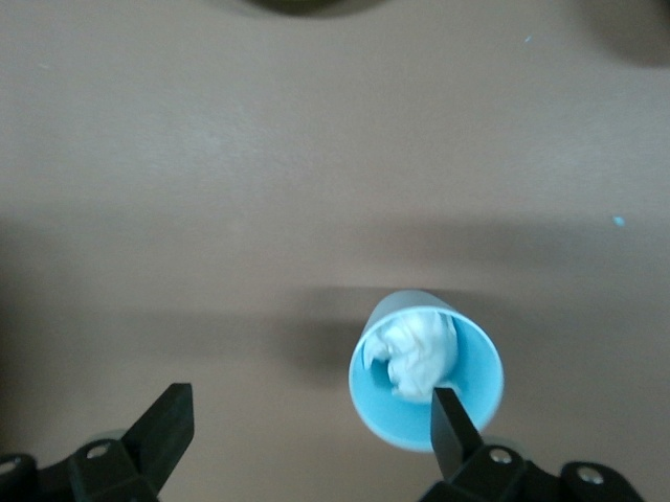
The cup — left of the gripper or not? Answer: No.
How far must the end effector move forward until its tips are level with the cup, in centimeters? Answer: 5.9 centimeters more.
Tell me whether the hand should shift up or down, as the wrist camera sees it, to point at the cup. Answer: Down, in the camera frame.
